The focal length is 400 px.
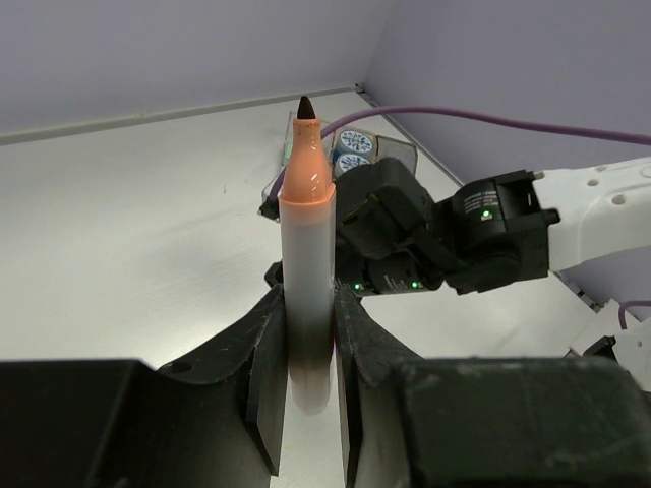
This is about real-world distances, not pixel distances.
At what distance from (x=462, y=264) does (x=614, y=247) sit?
0.107 m

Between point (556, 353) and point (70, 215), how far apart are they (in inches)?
28.50

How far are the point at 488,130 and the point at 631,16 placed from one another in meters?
0.268

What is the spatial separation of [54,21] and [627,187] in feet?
2.153

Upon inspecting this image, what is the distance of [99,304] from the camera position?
0.450 m

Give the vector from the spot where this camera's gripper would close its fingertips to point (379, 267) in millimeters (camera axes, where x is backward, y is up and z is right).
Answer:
(-175, 1, 48)

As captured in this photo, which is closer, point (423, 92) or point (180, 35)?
point (180, 35)

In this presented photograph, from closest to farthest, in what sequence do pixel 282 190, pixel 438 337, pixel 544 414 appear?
pixel 544 414, pixel 282 190, pixel 438 337

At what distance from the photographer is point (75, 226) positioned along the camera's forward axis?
0.502 meters

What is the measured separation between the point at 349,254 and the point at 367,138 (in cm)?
42.0

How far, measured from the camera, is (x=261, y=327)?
0.100 meters

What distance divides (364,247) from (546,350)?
0.468 metres

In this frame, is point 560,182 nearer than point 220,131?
Yes

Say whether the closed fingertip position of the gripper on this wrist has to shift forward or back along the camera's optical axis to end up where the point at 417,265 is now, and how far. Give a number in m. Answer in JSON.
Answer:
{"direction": "forward", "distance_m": 0.161}

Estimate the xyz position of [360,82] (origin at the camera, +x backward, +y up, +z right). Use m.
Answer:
(-0.987, 0.415, 0.080)

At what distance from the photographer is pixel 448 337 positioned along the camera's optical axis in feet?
1.868

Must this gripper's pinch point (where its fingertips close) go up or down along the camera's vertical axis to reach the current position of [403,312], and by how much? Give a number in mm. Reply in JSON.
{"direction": "down", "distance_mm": 74}

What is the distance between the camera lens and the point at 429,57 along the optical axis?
32.93 inches

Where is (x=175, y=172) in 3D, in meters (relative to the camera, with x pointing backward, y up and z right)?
(-0.610, 0.119, -0.235)

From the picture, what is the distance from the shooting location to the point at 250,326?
101 millimetres

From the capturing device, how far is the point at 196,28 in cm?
63.0

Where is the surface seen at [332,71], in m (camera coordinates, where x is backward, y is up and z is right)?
(-0.895, 0.402, 0.008)

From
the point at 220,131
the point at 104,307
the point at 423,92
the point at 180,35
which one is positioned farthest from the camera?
the point at 423,92

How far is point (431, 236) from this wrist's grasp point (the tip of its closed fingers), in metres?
0.157

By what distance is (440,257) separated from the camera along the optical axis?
0.956ft

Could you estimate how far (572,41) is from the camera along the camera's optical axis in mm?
637

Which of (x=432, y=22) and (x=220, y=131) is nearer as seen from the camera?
(x=220, y=131)
